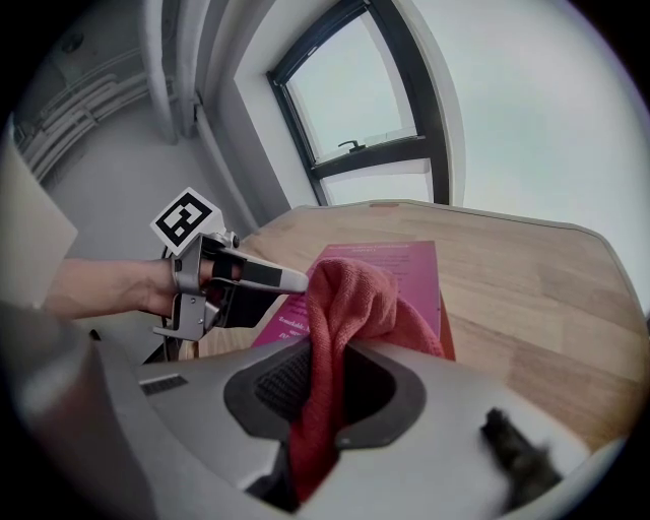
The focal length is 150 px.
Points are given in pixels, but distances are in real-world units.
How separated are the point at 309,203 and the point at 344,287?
48.11 inches

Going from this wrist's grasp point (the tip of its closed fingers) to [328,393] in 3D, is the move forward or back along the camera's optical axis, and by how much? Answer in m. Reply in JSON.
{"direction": "back", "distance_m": 0.027}

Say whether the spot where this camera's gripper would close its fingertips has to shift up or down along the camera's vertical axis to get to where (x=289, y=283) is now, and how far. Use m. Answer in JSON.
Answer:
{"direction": "up", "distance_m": 0.026}

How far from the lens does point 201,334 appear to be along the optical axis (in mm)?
125

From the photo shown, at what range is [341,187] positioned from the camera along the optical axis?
43.47 inches

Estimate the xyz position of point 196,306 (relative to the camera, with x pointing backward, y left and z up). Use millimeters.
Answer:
(-127, 136, -49)

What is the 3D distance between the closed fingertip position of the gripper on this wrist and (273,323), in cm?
7.6

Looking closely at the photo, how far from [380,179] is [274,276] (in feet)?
3.028

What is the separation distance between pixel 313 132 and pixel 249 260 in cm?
123.6

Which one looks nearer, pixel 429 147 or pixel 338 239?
pixel 338 239

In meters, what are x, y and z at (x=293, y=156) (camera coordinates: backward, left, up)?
(-1.021, 0.263, 0.769)

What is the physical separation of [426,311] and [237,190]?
1753mm

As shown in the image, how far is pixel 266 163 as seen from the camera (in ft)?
3.168

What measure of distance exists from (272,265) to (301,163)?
1195 mm

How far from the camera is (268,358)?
0.220 feet

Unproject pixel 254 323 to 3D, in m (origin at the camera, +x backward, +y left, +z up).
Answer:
(-0.186, 0.099, -0.087)

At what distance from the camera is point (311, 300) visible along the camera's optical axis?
0.099 metres

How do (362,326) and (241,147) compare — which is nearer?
(362,326)

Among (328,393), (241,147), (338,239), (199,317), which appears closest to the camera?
(328,393)

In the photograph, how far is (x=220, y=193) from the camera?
4.940 ft

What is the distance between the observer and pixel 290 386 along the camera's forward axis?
0.228 feet

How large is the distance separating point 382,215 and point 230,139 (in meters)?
1.709

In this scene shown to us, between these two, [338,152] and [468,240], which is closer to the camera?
[468,240]

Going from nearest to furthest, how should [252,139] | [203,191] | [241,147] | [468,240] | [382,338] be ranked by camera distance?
[382,338], [468,240], [252,139], [241,147], [203,191]

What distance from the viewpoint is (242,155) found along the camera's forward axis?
1.173m

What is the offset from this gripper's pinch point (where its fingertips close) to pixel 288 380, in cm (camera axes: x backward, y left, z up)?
(3.8, 1.4, -1.2)

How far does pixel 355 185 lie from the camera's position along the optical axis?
1000mm
